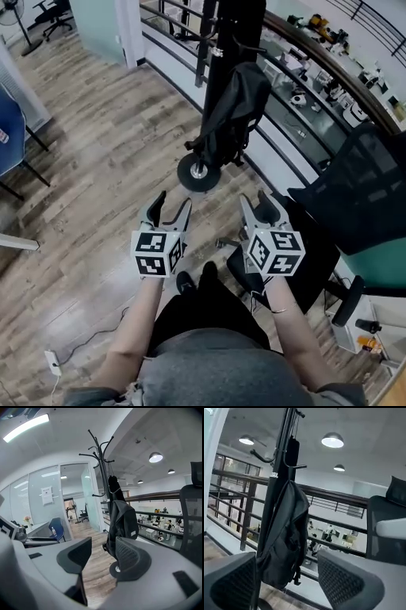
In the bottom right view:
Which has the larger depth value, the spot at pixel column 275, row 465 or the bag located at column 284, row 532? Answer: the spot at pixel column 275, row 465
How much distance lies between the rack located at column 288, row 418 and the bag located at column 284, row 532, point to point in meters? Roughly is fine. Answer: approximately 0.49 m
What's the distance to the spot at pixel column 309, row 493 from the camera position in meters? Roughly is fine. Answer: approximately 0.90 m
